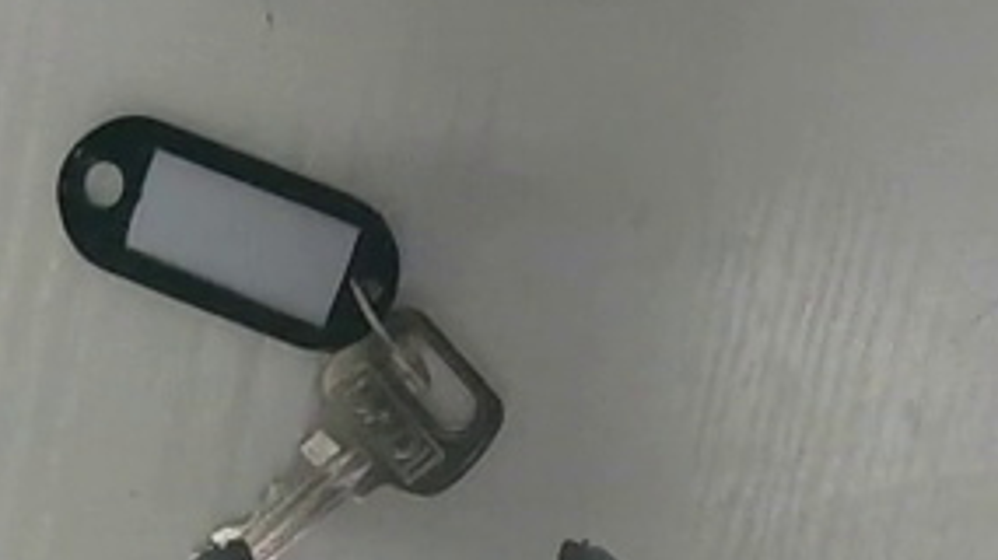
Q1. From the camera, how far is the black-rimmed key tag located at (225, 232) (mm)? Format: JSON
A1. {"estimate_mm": 187}

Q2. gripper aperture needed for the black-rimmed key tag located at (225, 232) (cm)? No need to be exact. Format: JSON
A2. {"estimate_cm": 2}

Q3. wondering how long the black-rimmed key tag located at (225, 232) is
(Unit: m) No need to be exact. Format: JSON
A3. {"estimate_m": 0.05}

